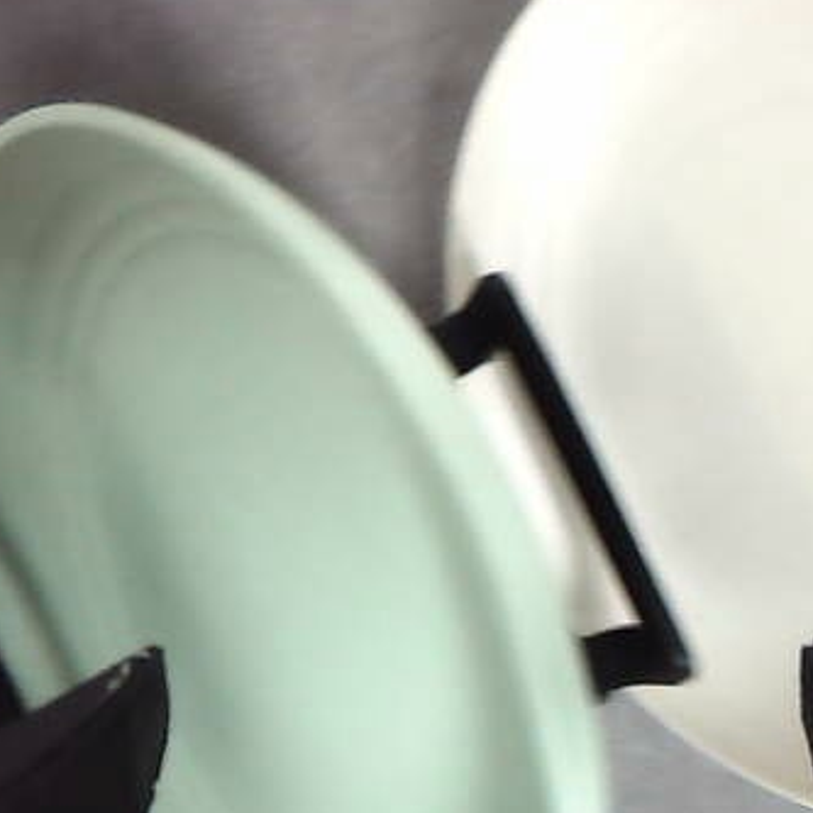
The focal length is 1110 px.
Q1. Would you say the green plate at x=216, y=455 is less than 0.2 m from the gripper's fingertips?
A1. Yes.

